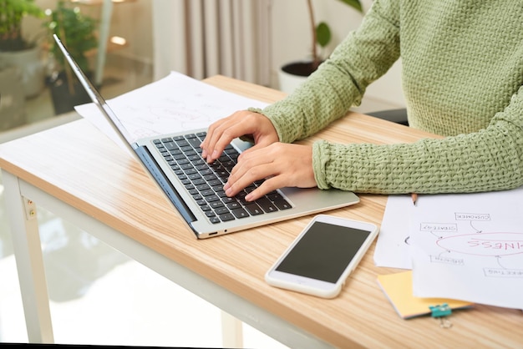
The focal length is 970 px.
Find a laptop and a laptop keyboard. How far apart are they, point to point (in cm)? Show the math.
Laptop: pixel (209, 179), depth ≈ 116.4 cm
Laptop keyboard: pixel (213, 180), depth ≈ 116.3 cm
Offset across the image ≈ 0.5 cm
Depth offset = 116.4 − 116.3 = 0.1 cm
Straight-line distance = √(offset across the image² + depth offset²) = √(0.5² + 0.1²) = 0.5 cm
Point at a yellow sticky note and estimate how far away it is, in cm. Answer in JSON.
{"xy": [407, 298], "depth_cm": 96.5}
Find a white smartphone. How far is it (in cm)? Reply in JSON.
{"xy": [322, 256], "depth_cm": 102.3}
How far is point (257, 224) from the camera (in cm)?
108.4
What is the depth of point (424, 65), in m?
1.336
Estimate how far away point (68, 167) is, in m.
1.226
